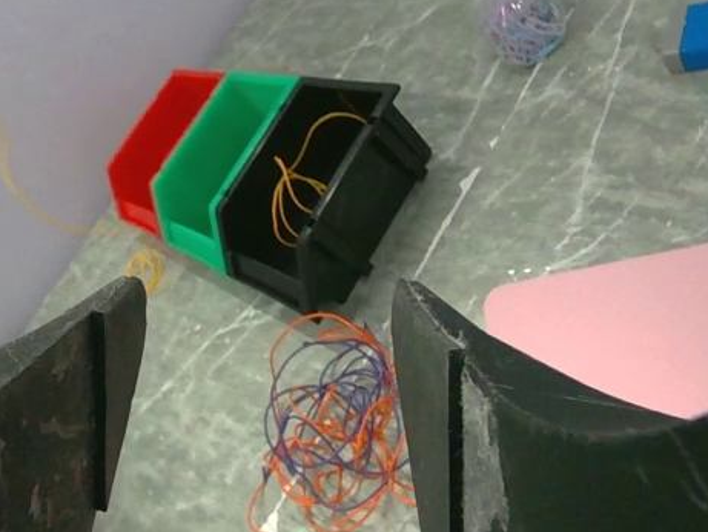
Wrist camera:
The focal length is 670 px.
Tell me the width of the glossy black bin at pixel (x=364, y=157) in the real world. 0.131 m
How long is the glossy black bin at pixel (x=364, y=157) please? 0.189 m
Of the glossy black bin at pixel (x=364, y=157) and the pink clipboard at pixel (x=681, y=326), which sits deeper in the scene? the glossy black bin
